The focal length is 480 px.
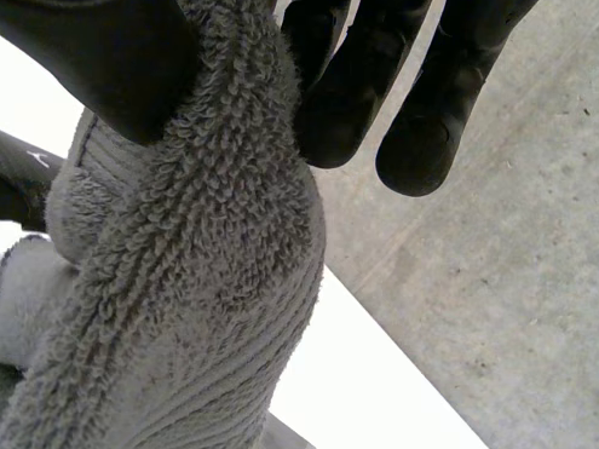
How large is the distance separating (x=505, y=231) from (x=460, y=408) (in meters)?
0.264

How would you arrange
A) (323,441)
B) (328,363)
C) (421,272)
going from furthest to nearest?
(421,272) > (328,363) > (323,441)

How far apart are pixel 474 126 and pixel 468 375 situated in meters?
0.365

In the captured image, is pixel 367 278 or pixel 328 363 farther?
pixel 367 278

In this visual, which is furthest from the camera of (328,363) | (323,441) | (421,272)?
(421,272)

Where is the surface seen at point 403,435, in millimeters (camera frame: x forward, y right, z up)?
(594, 123, -251)

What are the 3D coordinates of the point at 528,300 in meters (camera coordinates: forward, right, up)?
(0.681, 0.310, -0.103)

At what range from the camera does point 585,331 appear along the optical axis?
645mm

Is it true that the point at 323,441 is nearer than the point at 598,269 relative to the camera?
Yes

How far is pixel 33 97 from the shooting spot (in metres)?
0.675

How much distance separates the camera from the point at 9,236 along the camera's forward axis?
1.342 ft

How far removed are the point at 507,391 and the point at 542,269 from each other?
6.93 inches

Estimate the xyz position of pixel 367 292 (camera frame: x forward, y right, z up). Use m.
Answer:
(0.812, 0.111, -0.111)

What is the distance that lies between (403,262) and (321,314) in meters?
0.170

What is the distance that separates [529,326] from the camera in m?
0.679

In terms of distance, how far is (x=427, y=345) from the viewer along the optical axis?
2.473 feet

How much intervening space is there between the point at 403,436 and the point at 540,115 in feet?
1.516

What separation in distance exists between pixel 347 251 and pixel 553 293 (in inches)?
12.19

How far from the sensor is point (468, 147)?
0.727 meters

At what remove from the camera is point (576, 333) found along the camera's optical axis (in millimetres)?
649

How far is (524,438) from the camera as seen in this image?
0.679 metres

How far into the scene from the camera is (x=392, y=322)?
786mm
